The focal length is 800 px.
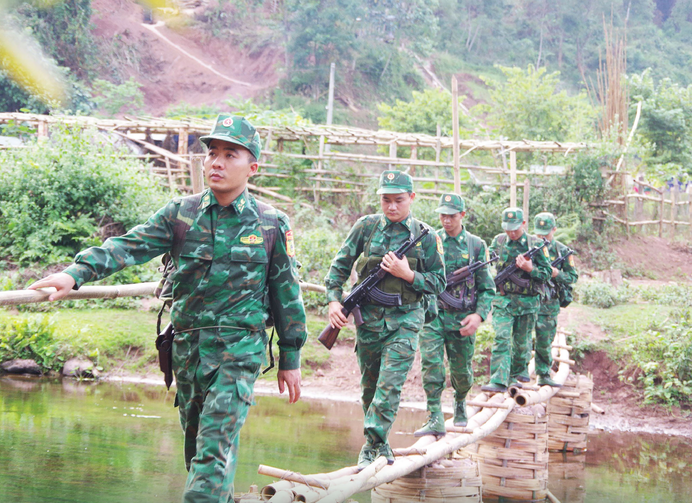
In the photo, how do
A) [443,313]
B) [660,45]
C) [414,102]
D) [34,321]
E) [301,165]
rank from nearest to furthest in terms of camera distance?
1. [443,313]
2. [34,321]
3. [301,165]
4. [414,102]
5. [660,45]

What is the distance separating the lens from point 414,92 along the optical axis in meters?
28.0

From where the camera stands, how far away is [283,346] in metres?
3.72

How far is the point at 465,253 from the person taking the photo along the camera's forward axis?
6945 millimetres

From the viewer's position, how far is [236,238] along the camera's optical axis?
3582mm

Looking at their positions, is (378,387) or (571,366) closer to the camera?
(378,387)

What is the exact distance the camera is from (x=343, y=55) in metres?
35.4

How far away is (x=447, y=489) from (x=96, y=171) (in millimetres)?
12146

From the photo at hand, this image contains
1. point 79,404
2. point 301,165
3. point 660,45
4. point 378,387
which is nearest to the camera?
point 378,387

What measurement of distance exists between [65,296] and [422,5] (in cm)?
3476

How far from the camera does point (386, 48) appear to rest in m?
36.5

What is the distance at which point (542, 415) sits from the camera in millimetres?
7843

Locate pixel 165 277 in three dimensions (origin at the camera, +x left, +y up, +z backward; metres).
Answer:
(0.85, -0.12, -3.74)

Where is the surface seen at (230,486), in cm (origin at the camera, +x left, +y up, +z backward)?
(51, -103, -347)

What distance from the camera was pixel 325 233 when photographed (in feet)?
53.5

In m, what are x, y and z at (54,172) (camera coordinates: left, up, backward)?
(5.82, 1.58, -15.89)

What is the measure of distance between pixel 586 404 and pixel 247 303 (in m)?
7.52

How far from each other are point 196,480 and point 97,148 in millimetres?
14719

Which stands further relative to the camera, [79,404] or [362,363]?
[79,404]

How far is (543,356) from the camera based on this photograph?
9.31m

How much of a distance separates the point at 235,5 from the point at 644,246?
85.1ft

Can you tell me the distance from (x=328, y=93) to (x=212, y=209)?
3303cm
